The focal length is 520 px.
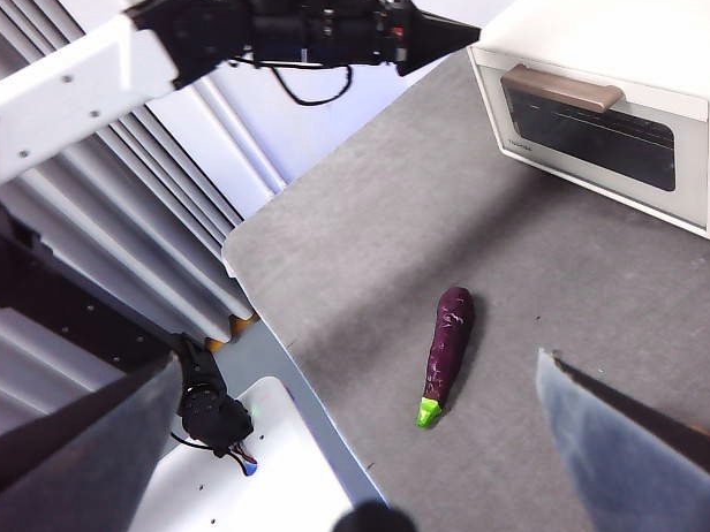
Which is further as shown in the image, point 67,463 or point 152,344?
point 152,344

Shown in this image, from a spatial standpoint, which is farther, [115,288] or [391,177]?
[115,288]

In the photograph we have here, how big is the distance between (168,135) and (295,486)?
1530 millimetres

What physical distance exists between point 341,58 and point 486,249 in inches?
13.28

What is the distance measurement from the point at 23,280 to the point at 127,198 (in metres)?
1.148

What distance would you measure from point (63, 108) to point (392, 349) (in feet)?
1.396

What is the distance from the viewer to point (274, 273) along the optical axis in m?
0.830

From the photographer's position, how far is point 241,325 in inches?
77.54

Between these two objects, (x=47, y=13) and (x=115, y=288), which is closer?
(x=47, y=13)

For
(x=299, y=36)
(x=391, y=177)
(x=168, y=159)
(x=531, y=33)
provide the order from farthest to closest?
1. (x=168, y=159)
2. (x=391, y=177)
3. (x=531, y=33)
4. (x=299, y=36)

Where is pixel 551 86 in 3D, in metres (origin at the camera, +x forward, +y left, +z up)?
(0.526, -0.200, 0.182)

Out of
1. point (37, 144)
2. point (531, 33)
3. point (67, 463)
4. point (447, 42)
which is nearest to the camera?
point (67, 463)

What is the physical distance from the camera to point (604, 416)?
89 mm

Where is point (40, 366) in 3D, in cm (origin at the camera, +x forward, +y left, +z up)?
(166.5, 98.8, -31.8)

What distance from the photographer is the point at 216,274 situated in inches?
70.58

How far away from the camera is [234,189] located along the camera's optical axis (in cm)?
163.0

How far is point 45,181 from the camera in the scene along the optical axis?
1.391m

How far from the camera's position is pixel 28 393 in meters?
1.644

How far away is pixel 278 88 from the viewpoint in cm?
151.5

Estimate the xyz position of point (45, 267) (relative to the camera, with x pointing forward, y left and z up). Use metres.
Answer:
(0.449, 0.262, -0.001)

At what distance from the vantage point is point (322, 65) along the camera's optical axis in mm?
440

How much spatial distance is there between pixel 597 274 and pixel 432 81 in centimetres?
55.0

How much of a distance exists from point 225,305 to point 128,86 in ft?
5.188
